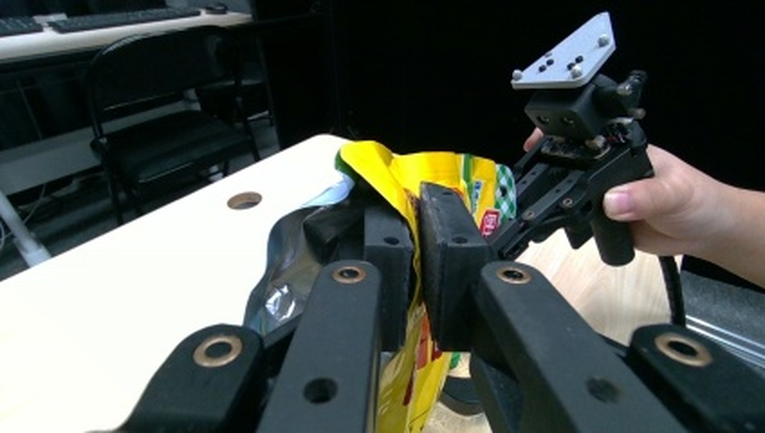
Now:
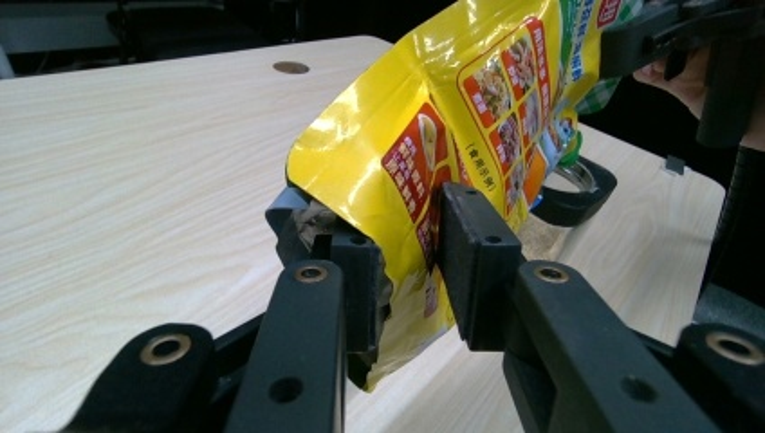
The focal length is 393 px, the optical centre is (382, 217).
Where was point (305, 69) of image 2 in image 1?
[259, 198]
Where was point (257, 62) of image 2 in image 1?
[214, 199]
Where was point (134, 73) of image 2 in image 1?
[97, 249]
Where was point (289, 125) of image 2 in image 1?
[242, 279]
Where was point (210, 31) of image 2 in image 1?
[186, 137]
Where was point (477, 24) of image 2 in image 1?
hidden
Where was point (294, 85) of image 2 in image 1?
[249, 223]
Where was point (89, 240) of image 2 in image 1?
out of view
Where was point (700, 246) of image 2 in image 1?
hidden
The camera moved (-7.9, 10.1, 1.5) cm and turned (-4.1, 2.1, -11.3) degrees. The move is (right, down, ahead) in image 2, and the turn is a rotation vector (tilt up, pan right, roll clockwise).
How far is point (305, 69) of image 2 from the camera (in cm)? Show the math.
Same point in image 1: (259, 198)
Lens distortion: small
Corrected for the turn = (259, 198) rotated by (4.1, -2.1, 11.3) degrees = (251, 144)
Shift in y = 144 - 69 = 75 px
Pixels from centre = 144 - 217 = -73 px
Depth = (focal length * move down - pixels from centre * move ahead) / shift = (393 * 10.1 - (-73) * 1.5) / 75 = (3969.3 - (-109.5)) / 75 = 4078.8 / 75 = 54.4 cm
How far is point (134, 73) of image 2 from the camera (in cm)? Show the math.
Same point in image 1: (97, 249)
Lens distortion: small
Corrected for the turn = (97, 249) rotated by (4.1, -2.1, 11.3) degrees = (76, 162)
Shift in y = 162 - 73 = 89 px
Pixels from centre = 162 - 217 = -55 px
Depth = (focal length * move down - pixels from centre * move ahead) / shift = (393 * 10.1 - (-55) * 1.5) / 89 = (3969.3 - (-82.5)) / 89 = 4051.8 / 89 = 45.5 cm
